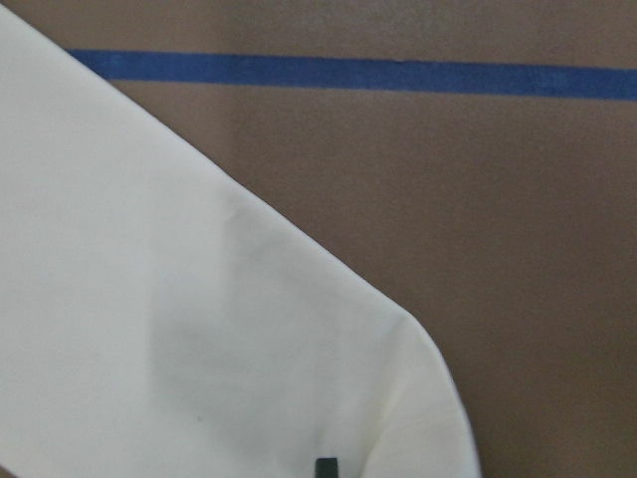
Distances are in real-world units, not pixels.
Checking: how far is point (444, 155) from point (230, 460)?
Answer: It's about 4.9 inches.
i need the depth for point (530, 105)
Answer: Maybe 6.0 inches.
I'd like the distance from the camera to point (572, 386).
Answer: About 5.9 inches.
